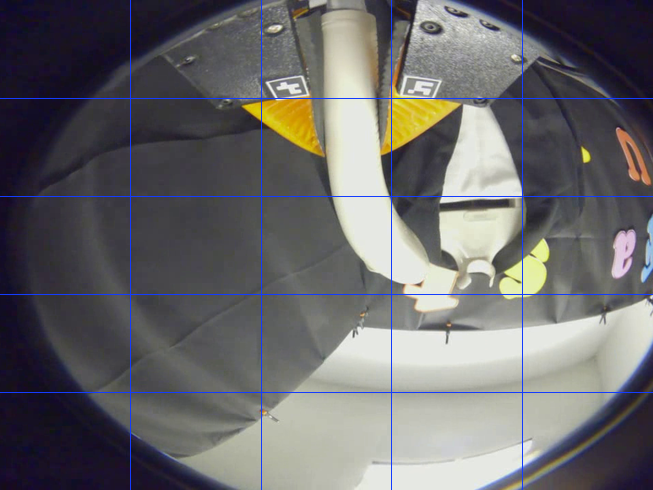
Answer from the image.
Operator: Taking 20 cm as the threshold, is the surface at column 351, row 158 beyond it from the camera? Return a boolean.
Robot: False
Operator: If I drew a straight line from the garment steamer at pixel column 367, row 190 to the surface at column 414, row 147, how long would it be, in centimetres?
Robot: ~14.6 cm.
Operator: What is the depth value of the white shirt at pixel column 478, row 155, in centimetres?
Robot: ~19.0 cm.
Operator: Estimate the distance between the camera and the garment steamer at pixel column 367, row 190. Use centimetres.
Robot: ~10.8 cm.
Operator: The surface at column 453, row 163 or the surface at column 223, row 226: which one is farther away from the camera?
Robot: The surface at column 223, row 226.
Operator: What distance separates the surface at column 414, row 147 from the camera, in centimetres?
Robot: ~19.9 cm.
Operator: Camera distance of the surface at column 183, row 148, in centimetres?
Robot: ~27.9 cm.
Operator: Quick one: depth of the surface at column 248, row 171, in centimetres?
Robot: ~38.3 cm.
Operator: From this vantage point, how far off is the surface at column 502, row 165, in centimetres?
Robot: ~18.1 cm.
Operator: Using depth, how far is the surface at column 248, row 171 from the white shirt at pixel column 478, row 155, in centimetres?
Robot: ~38.6 cm.
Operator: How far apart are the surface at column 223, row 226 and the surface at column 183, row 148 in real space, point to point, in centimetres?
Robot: ~18.4 cm.
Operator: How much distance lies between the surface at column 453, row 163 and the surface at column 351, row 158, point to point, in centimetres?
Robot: ~17.8 cm.
